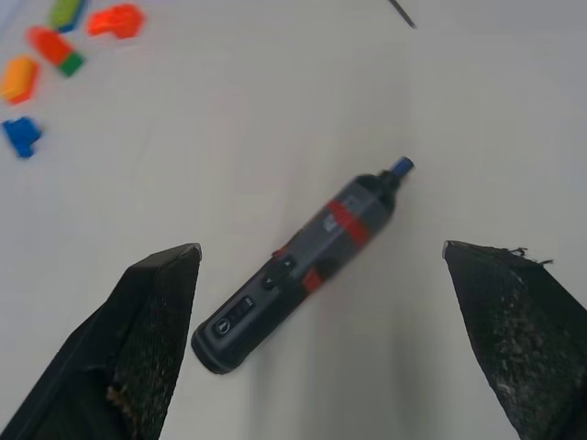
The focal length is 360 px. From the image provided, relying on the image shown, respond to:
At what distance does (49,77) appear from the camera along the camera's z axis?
44.4 centimetres

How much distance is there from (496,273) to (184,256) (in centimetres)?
7.0

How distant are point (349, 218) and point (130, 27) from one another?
390 mm

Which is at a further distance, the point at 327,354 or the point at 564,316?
the point at 327,354

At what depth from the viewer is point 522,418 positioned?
70 mm

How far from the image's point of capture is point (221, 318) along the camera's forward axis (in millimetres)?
210

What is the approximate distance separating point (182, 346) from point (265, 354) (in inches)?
5.81

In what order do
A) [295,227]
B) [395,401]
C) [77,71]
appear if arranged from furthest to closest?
[77,71]
[295,227]
[395,401]

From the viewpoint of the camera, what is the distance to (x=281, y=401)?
0.692 feet

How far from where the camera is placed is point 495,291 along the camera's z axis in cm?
7.8

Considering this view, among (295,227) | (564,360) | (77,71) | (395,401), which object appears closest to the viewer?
(564,360)

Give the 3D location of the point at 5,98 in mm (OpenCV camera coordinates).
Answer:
(-361, -152, 445)

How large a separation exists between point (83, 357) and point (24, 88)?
516 mm

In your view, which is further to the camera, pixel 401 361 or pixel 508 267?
pixel 401 361

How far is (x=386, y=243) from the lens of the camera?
23.0cm

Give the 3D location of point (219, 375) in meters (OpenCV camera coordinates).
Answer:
(-0.047, 0.096, 0.225)

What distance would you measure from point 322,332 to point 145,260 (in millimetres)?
160

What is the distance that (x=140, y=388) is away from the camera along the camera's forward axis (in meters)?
0.07

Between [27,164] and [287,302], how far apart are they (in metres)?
0.34

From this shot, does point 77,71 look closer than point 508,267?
No

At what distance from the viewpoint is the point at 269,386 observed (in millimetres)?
216

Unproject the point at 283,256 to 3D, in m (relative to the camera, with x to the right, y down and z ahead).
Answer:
(-0.007, 0.021, 0.216)

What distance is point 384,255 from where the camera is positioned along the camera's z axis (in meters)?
0.23
